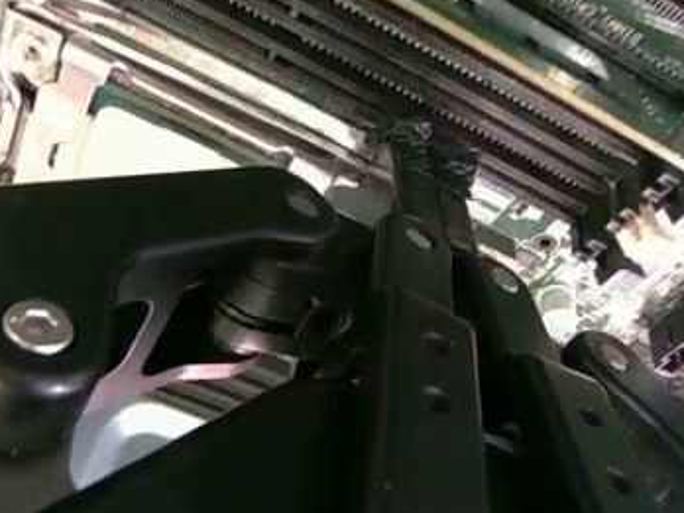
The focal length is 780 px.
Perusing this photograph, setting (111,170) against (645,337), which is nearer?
(111,170)

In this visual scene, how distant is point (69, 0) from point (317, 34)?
0.047 metres

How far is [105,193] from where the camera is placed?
95 millimetres

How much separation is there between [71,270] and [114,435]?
0.167 m

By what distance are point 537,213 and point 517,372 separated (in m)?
0.076

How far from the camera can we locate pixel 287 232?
105mm

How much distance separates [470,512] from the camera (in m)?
0.069

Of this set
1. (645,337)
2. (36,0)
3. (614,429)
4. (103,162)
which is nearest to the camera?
(614,429)

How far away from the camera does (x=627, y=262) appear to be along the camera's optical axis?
151 mm

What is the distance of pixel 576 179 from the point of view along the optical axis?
0.517 feet

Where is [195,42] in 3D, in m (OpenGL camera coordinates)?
(-0.028, 0.041, -0.147)

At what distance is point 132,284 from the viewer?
0.089 metres

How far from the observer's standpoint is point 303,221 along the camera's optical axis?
0.110m

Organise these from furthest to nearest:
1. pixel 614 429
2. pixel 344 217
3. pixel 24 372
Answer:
1. pixel 344 217
2. pixel 614 429
3. pixel 24 372

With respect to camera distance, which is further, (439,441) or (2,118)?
(2,118)

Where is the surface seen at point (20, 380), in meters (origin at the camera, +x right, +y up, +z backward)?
(-0.028, -0.011, -0.068)

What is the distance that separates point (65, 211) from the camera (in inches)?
3.49

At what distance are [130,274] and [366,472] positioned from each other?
0.118 ft

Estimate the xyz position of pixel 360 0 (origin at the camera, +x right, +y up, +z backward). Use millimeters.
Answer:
(3, 45, -135)

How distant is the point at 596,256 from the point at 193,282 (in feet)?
0.287

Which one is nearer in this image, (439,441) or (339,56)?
(439,441)

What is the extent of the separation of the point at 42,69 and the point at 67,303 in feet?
0.298

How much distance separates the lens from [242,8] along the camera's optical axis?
14.0 cm
